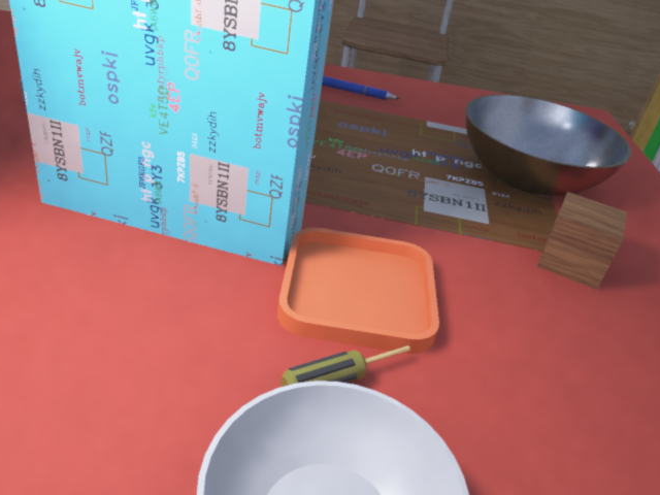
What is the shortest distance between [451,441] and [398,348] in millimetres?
76

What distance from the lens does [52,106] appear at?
1.452 ft

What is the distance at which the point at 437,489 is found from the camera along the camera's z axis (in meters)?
0.304

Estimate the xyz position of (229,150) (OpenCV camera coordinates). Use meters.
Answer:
(-0.072, -0.070, 0.427)

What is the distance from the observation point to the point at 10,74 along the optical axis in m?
0.691

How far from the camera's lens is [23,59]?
1.399 feet

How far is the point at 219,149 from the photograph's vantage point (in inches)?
16.88

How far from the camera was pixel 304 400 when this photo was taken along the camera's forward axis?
0.332 metres

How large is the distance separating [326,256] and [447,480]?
22.7 cm

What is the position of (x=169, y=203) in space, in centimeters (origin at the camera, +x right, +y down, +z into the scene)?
(-12.5, -3.4, 46.6)

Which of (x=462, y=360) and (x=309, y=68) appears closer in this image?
(x=309, y=68)

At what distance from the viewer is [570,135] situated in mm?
699

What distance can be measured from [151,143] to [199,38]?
0.092 meters

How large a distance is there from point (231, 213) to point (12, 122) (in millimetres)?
299

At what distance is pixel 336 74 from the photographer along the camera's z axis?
2.801 ft

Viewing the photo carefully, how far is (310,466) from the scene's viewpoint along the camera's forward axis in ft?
1.074

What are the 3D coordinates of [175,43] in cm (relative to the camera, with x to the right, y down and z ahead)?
(-10.1, -13.4, 39.3)

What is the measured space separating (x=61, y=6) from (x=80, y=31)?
0.019m

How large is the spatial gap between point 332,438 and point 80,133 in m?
0.293
